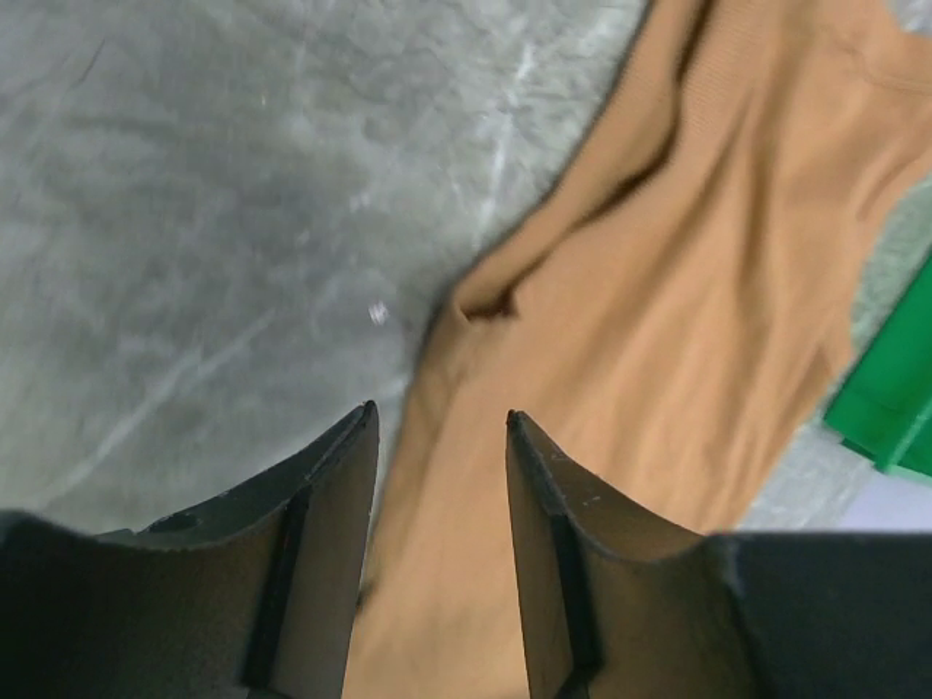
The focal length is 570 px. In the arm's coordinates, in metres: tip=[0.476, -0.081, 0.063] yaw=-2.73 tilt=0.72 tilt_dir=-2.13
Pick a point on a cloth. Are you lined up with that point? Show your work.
Cloth: at (661, 313)
Where the gripper would land, going straight down: (356, 347)
Offset right in the image ≈ 0.158 m
Offset up in the image ≈ -0.028 m (as if seen from straight overhead; perspective puts the point's pixel above the landing spot)
Image right, in the arm's axes = (cos(yaw), sin(yaw)) = (cos(-2.73), sin(-2.73)) = (-0.916, -0.400)
Image up, in the arm's axes = (-sin(yaw), cos(yaw)) = (0.400, -0.916)
Move = offset right × image right + offset up × image up = 0.158 × (-0.916, -0.400) + (-0.028) × (0.400, -0.916) = (-0.156, -0.038) m
Goal = tip + move = (0.476, -0.081) + (-0.156, -0.038) = (0.320, -0.119) m
Distance to move = √((-0.156)² + (-0.038)²) = 0.161 m
Lined up (within 0.02 m)? 0.161 ≥ 0.02, so no
